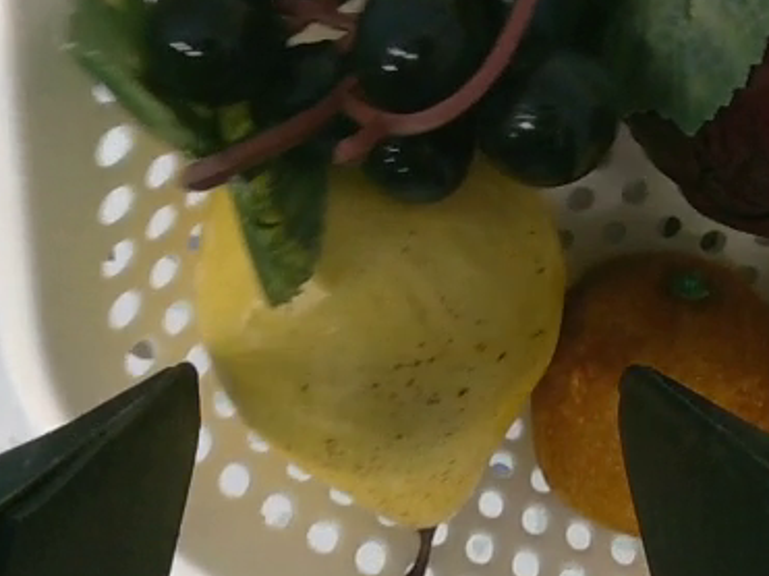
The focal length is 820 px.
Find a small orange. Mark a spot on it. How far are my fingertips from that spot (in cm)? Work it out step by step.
Where the fingertips would meet: at (406, 386), depth ≈ 14.9 cm
Small orange: at (680, 315), depth ≈ 16.5 cm
Forward = object depth − fingertip depth = 16.5 − 14.9 = 1.6 cm
Right of the fingertips ≈ 5.5 cm
Down from the fingertips ≈ -1.2 cm
Distance = √(forward² + right² + down²) = √(1.6² + 5.5² + (-1.2)²) = 5.9 cm
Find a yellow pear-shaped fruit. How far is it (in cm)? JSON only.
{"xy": [390, 378], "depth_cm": 13.9}
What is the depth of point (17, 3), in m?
0.111
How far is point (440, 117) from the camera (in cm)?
11.0
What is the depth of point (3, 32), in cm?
11.2
